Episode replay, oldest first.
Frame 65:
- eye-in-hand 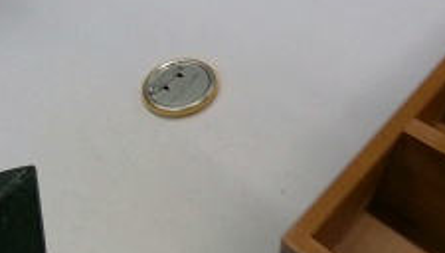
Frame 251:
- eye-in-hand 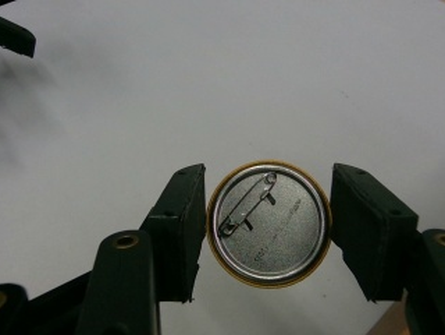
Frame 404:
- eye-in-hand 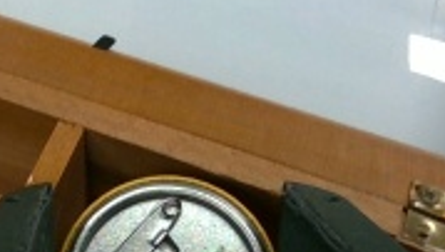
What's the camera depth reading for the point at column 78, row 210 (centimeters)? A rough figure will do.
13 cm, roughly.
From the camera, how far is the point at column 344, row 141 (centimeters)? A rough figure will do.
13 cm or so.
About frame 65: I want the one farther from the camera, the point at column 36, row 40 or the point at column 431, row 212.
The point at column 36, row 40, I'd say.
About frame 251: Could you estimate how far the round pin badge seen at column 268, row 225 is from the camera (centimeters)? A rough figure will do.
Depth: 9 cm.
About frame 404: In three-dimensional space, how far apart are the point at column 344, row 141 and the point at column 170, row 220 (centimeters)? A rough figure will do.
Approximately 6 cm.
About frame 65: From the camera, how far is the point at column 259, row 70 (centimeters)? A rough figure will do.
Roughly 25 cm from the viewpoint.
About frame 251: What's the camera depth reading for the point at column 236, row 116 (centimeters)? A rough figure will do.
The depth is 25 cm.
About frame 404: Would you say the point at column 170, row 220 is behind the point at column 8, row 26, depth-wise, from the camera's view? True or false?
False
